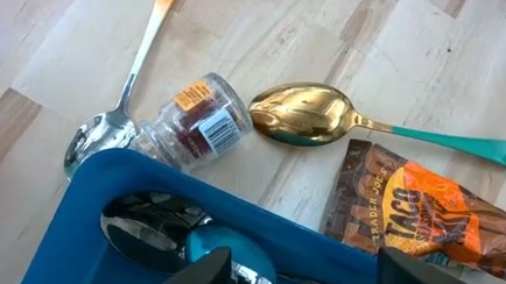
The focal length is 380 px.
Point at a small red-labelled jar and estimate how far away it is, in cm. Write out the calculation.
Pixel: (202, 123)
Edge pixels: (169, 102), (212, 159)
Size in the image = sqrt((212 - 169)^2 + (159 - 102)^2) = 71 px
True size: about 3.8 cm
Depth = focal length * true size / size in the image = 380 * 3.8 / 71 = 20.3 cm
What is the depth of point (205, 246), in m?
0.19
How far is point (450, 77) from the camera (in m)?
0.27
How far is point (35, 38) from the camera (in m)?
0.23
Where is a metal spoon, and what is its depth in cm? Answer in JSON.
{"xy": [302, 112], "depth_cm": 23.6}
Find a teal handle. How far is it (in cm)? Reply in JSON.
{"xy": [505, 151], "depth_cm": 26.0}
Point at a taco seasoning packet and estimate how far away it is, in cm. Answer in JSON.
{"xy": [399, 207], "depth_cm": 23.6}
